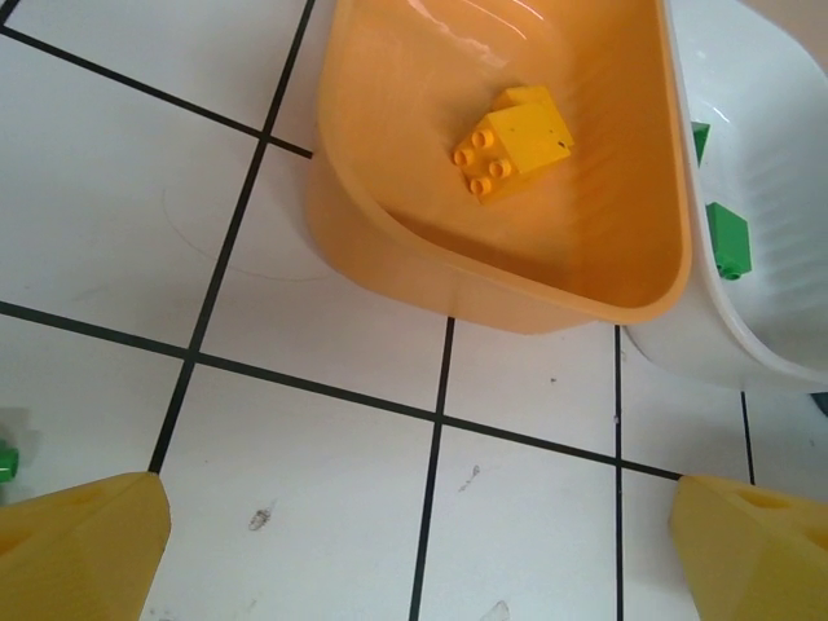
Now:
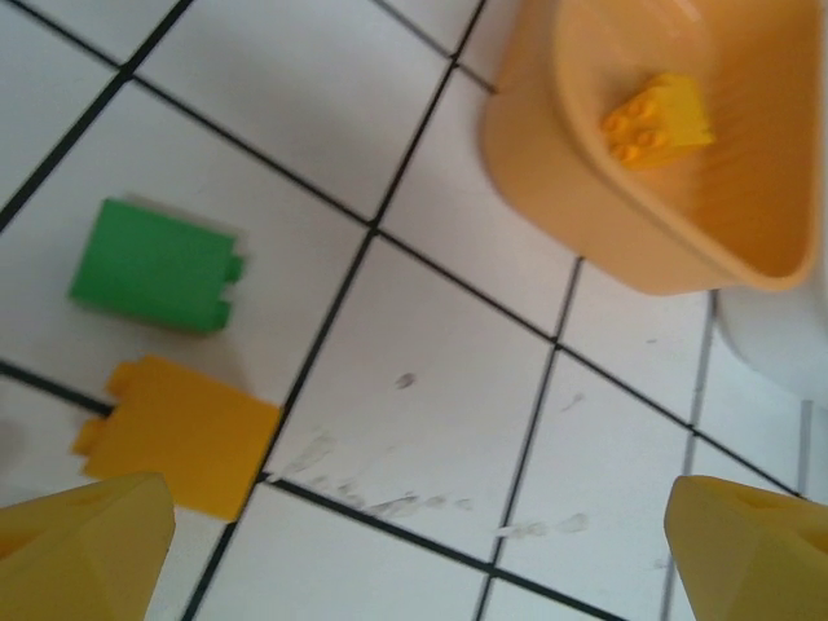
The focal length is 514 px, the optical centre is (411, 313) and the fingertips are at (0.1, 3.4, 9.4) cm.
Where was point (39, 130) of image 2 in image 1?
out of view
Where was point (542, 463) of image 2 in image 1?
[445, 559]
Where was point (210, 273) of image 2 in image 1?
out of view
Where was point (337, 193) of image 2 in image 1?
[140, 333]
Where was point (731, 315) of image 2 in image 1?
[635, 326]
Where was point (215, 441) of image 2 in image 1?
out of view
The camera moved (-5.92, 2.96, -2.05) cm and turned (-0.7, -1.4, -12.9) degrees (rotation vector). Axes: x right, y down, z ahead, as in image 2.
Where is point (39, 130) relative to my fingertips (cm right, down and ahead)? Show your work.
Match in image 1: out of view, so can't triangulate
Depth ≈ 15.6 cm
Right of the camera ≈ -11.5 cm
Down from the camera ≈ -5.7 cm
Offset = (right, down, depth) - fingertips = (-11.5, -5.7, 15.6) - (0.1, 3.4, 9.4) = (-11.6, -9.1, 6.2) cm
Is that point where the fingertips would close? no
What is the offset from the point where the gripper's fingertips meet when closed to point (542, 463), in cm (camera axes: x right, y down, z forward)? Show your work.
Match in image 1: (445, 559)
Lens distortion: small
With the camera's turn undone = (445, 559) rotated by (0.7, 1.4, 12.9) degrees = (402, 554)
Parallax in x = 402 - 542 = -140 px
Pixels from centre = 402 - 411 = -9 px
Depth = (focal length × move right - pixels from centre × move ahead) / parallax = (514 × (-5.92) - (-9) × (-2.05)) / (-140) = (-3042.88 - 18.45) / (-140) = -3061.33 / (-140) = 21.9 cm
Right of the camera = (x - centre x) × depth / focal length = (542 - 411) × 21.9 / 514 = 5.6 cm
Down from the camera = (y - centre y) × depth / focal length = (463 - 313) × 21.9 / 514 = 6.4 cm
Offset = (right, down, depth) - fingertips = (5.6, 6.4, 21.9) - (0.1, 3.4, 9.4) = (5.5, 3.0, 12.5) cm
Is that point where the fingertips would close? no
